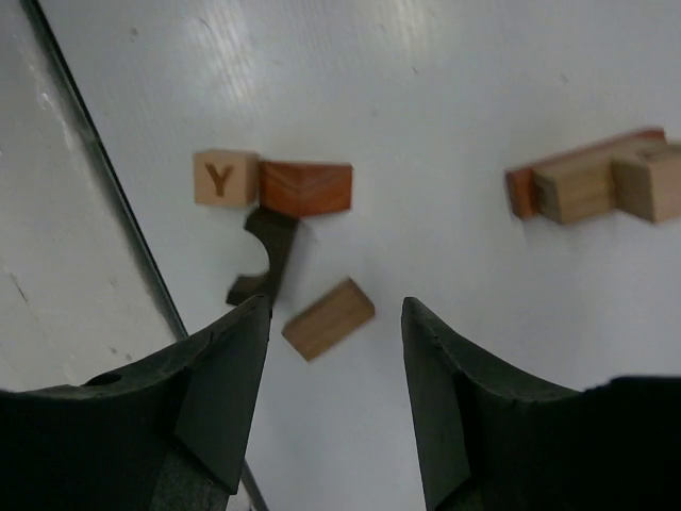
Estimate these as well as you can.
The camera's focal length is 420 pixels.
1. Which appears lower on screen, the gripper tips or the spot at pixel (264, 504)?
the spot at pixel (264, 504)
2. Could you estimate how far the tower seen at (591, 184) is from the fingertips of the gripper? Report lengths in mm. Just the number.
160
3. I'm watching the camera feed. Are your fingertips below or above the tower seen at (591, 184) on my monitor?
below
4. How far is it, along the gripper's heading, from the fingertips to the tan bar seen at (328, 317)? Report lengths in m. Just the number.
0.06
